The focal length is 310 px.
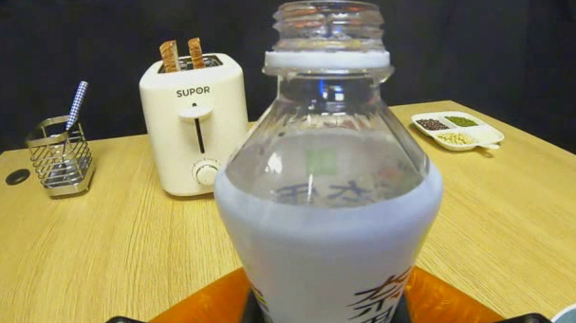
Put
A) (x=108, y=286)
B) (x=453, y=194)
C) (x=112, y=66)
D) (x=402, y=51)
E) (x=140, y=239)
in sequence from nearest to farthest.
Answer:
(x=108, y=286)
(x=140, y=239)
(x=453, y=194)
(x=112, y=66)
(x=402, y=51)

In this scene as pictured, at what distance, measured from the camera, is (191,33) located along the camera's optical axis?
1.689 feet

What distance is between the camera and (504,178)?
37.0 centimetres

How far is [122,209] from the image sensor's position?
13.51 inches

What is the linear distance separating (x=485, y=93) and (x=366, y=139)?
0.996 metres

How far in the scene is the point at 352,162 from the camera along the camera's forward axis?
0.233ft

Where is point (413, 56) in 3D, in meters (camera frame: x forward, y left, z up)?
(0.688, -0.308, 0.299)

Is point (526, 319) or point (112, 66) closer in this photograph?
point (526, 319)

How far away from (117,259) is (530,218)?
0.465m

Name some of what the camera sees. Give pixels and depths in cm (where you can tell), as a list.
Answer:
- cream toaster [194,121]: 32.7 cm
- wooden table [93,254]: 26.8 cm
- wire holder [61,158]
- clear uncapped bottle [328,206]
- small divided dish [458,132]: 49.3 cm

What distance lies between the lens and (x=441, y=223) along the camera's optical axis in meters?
0.308

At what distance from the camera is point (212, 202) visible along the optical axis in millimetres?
367

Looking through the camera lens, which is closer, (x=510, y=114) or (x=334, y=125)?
(x=334, y=125)

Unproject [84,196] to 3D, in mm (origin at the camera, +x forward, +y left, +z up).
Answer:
(359, 280, -62)

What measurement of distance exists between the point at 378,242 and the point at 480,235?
292mm

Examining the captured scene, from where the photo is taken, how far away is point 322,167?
7.1cm

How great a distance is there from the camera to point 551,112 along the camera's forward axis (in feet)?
2.492

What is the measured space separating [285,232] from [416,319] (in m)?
0.065
